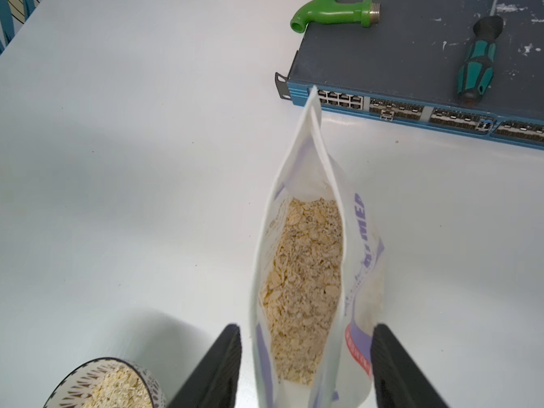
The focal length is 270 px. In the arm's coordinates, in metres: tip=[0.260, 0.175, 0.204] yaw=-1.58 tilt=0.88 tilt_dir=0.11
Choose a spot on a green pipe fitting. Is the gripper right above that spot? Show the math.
Green pipe fitting: pixel (323, 10)
Where the gripper would land: (335, 319)
Error right in the picture ≈ 0.002 m
Error up in the picture ≈ 0.315 m
Picture right, in the arm's axes = (cos(yaw), sin(yaw)) = (cos(-1.58), sin(-1.58)) = (-0.009, -1.000)
Picture up, in the arm's axes = (-sin(yaw), cos(yaw)) = (1.000, -0.009)
Move = error right × picture right + error up × picture up = 0.002 × (-0.009, -1.000) + 0.315 × (1.000, -0.009) = (0.315, -0.005) m
New position = tip + move = (0.260, 0.175) + (0.315, -0.005) = (0.575, 0.170) m
Length of the move = √(0.315² + (-0.005)²) = 0.315 m
Lined up (within 0.02 m)? 0.315 ≥ 0.02, so no
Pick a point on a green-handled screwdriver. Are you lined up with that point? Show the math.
Green-handled screwdriver: pixel (476, 72)
Where the gripper would land: (335, 319)
Error right in the picture ≈ 0.144 m
Error up in the picture ≈ 0.199 m
Picture right, in the arm's axes = (cos(yaw), sin(yaw)) = (cos(-1.58), sin(-1.58)) = (-0.009, -1.000)
Picture up, in the arm's axes = (-sin(yaw), cos(yaw)) = (1.000, -0.009)
Move = error right × picture right + error up × picture up = 0.144 × (-0.009, -1.000) + 0.199 × (1.000, -0.009) = (0.198, -0.146) m
New position = tip + move = (0.260, 0.175) + (0.198, -0.146) = (0.458, 0.029) m
Length of the move = √(0.198² + (-0.146)²) = 0.246 m
Lined up (within 0.02 m)? 0.246 ≥ 0.02, so no
